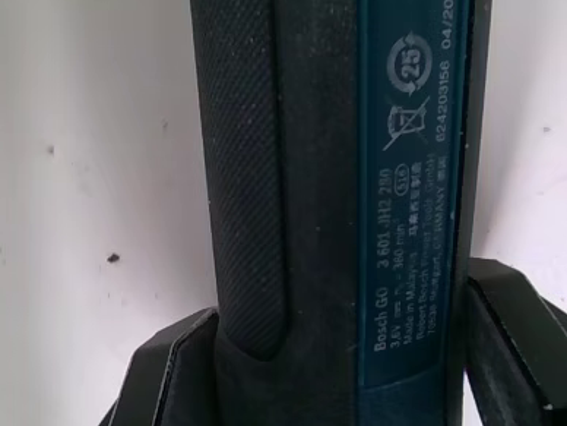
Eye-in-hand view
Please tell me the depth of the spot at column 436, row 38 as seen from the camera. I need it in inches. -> 2.5 in
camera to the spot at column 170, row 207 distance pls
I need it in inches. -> 3.7 in
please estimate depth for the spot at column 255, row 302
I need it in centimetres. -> 7.4 cm
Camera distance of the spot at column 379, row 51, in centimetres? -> 6.3 cm
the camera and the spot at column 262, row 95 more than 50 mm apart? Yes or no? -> yes
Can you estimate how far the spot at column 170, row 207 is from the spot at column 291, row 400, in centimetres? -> 3.7 cm
